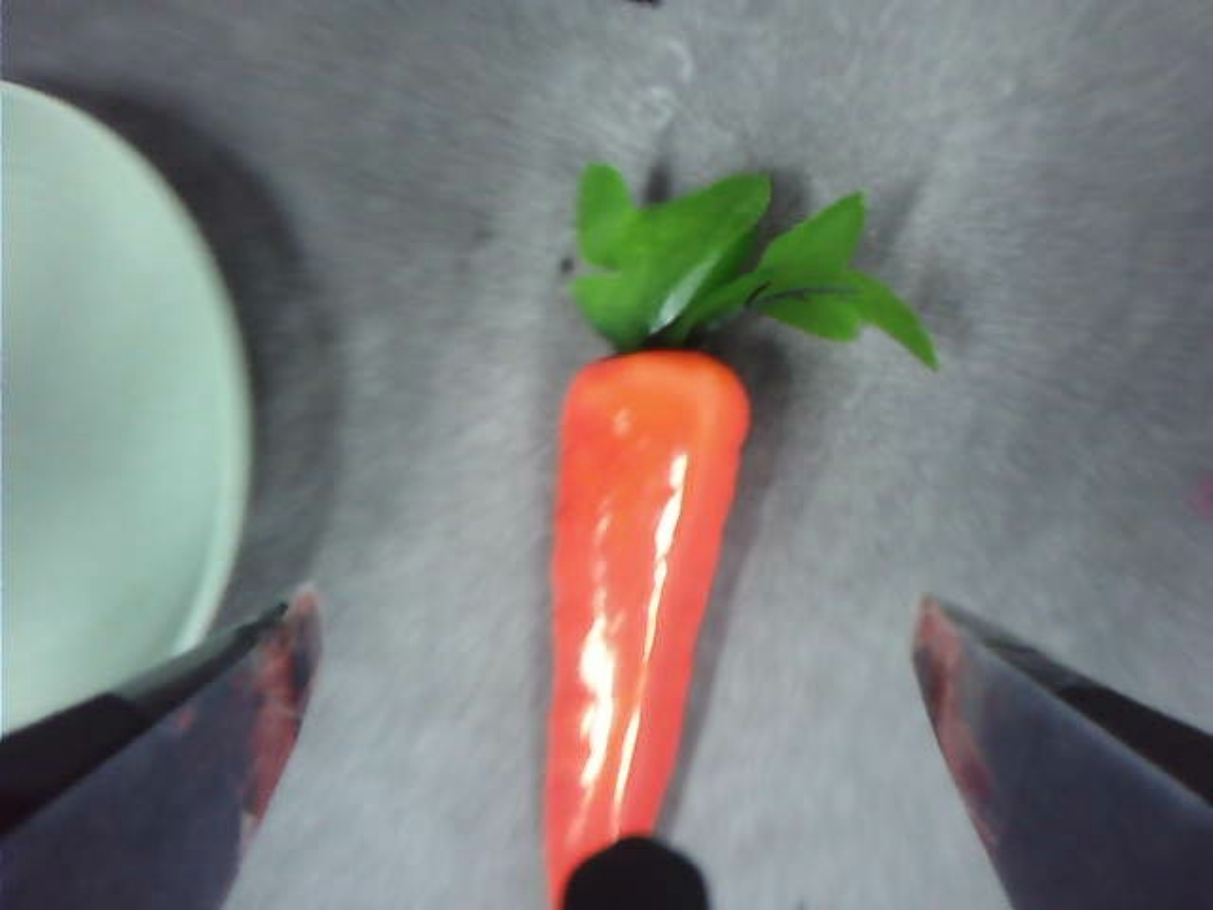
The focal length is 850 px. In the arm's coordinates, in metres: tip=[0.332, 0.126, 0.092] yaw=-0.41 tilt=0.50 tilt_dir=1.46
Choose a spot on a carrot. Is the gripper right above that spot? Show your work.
Carrot: pixel (637, 510)
Spot straight below the gripper: (655, 597)
Offset right in the image: about -0.004 m
Offset up in the image: about 0.018 m
Image right, in the arm's axes = (cos(yaw), sin(yaw)) = (cos(-0.41), sin(-0.41)) = (0.917, -0.399)
Image up, in the arm's axes = (-sin(yaw), cos(yaw)) = (0.399, 0.917)
Move = offset right * image right + offset up * image up = -0.004 * (0.917, -0.399) + 0.018 * (0.399, 0.917) = (0.004, 0.018) m
Target = tip + move = (0.332, 0.126) + (0.004, 0.018) = (0.336, 0.144) m
Length of the move = sqrt(0.004^2 + 0.018^2) = 0.018 m
Lined up (within 0.02 m)? 0.018 < 0.02, so yes
